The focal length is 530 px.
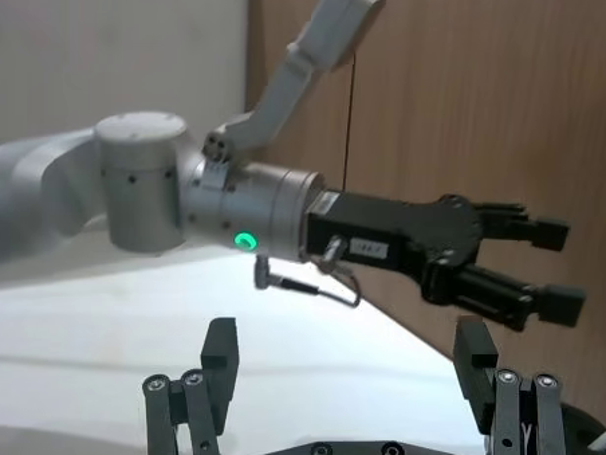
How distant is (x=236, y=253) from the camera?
92.1 centimetres

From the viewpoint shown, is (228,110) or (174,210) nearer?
(174,210)

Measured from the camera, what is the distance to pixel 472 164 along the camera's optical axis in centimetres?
56.5

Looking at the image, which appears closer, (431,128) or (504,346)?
(504,346)

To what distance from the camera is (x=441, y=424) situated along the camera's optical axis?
20.62 inches

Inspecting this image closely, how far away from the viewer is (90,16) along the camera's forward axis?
0.867 m

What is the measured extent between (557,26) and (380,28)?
256 millimetres

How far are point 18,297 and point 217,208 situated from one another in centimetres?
55.4

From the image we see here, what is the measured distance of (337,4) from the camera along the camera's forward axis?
24.8 centimetres

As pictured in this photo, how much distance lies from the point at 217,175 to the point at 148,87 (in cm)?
71.7

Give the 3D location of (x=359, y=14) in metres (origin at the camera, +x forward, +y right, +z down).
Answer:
(0.247, 0.027, -0.101)

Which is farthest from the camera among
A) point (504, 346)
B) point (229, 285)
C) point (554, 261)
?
point (229, 285)

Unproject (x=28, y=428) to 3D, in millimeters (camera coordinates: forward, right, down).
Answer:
(503, -259, 190)

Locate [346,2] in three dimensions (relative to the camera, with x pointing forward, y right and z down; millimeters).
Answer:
(246, 21, -107)

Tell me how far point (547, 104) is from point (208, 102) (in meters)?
0.691

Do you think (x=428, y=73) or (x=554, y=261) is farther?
(x=428, y=73)

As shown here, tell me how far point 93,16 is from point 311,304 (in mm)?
596

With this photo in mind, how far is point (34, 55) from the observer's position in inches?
33.53

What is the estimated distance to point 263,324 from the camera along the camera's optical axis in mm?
691

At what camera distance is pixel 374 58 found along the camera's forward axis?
683mm

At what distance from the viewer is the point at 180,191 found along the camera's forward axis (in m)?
0.330

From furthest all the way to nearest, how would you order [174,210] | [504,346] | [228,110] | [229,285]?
1. [228,110]
2. [229,285]
3. [504,346]
4. [174,210]

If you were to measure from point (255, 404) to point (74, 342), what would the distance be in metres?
0.249
